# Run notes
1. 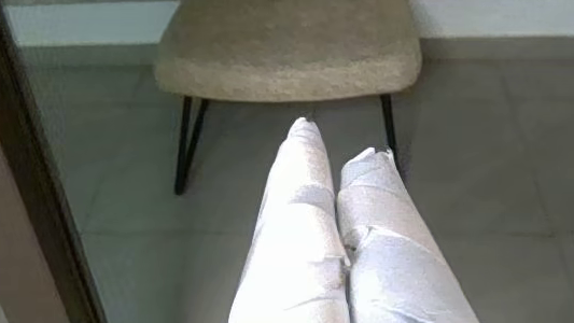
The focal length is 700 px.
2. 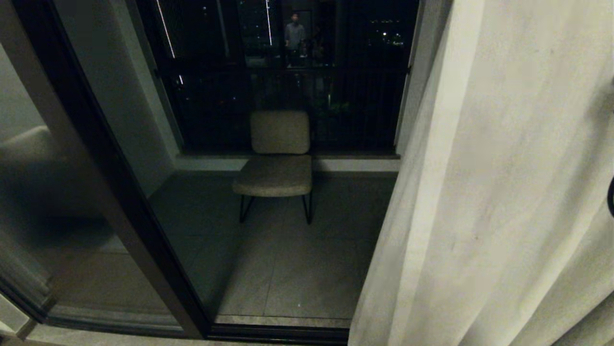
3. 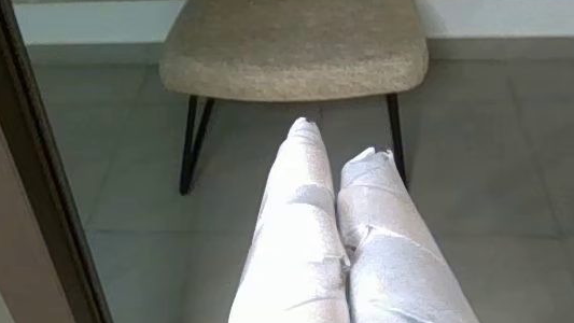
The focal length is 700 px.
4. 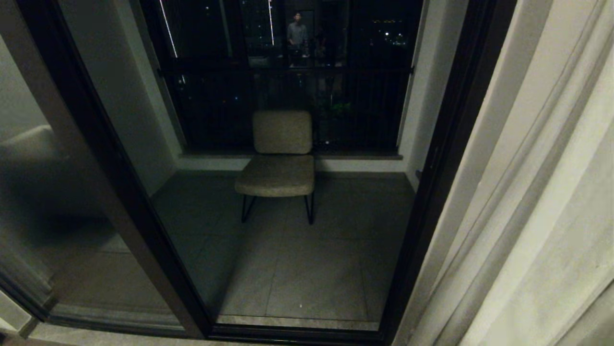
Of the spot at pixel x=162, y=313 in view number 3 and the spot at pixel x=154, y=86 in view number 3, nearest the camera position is the spot at pixel x=162, y=313 in view number 3.
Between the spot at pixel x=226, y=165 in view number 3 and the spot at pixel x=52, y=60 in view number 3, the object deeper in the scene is the spot at pixel x=52, y=60 in view number 3.
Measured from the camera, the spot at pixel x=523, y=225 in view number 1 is 1.7 meters away.
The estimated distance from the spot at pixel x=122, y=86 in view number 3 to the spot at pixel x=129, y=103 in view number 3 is 0.1 meters.
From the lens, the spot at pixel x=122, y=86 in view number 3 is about 2.2 meters away.
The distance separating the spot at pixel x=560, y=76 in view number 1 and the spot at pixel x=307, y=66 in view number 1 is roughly 0.9 meters.
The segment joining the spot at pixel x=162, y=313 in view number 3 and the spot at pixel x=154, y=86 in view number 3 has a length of 0.9 meters.
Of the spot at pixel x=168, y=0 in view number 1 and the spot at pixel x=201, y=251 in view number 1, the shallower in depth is the spot at pixel x=201, y=251 in view number 1.
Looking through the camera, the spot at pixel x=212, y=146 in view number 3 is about 2.0 meters away.
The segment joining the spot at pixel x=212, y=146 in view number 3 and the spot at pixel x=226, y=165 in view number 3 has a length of 0.1 meters.
